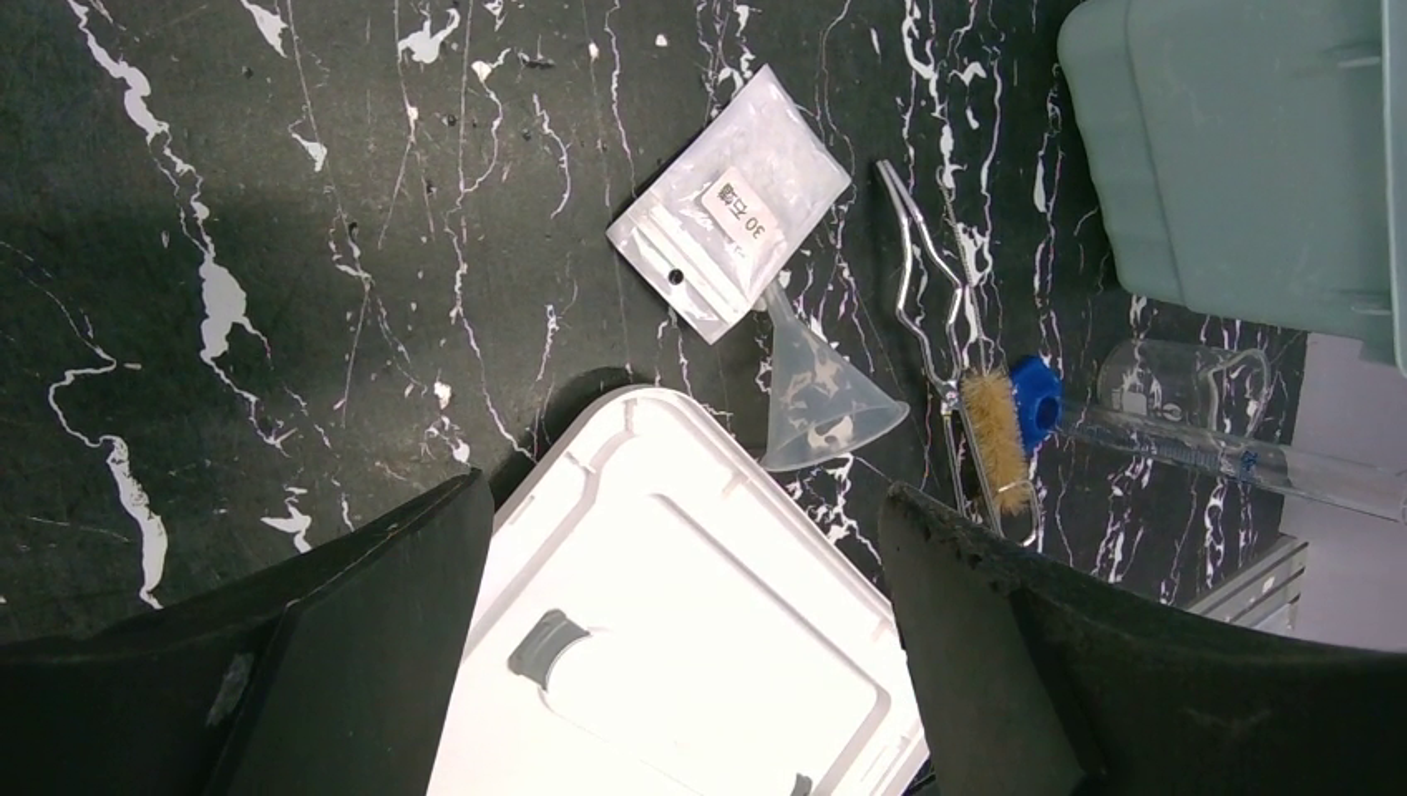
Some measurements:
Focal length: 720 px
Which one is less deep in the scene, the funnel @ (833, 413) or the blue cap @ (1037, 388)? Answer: The funnel.
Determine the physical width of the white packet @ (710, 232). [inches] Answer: About 2.2 inches.
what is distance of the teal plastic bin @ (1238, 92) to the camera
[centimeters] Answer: About 29.2 centimeters.
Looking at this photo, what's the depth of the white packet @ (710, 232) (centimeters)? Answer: About 26.7 centimeters.
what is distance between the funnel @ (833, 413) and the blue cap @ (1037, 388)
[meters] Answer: About 0.139 meters.
